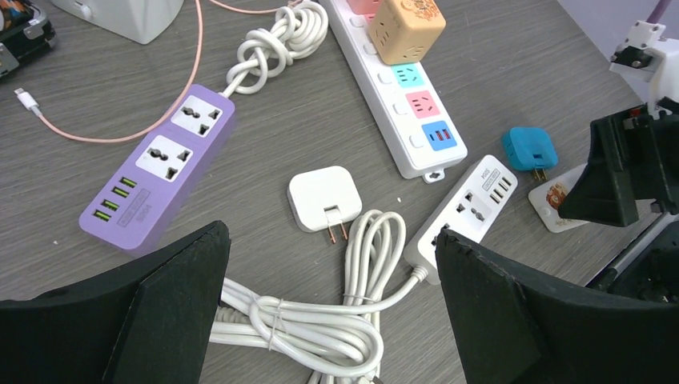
how far is the hand from the white plug at (323, 198) at the finger tips
Reply in plain English.
Answer: Around 18.2 centimeters, I'd say.
Is the tool tip closer to the short white power strip at (465, 214) or the purple power strip at (128, 215)? Reply in plain English.
Answer: The purple power strip — that one's closer.
is the long white power strip at (420, 135) left of the jaws
True or false?
Answer: false
If the gripper moves 10 centimeters in the direction it points, is it still short of the long white power strip at (420, 135), or not? True or false?
Answer: true
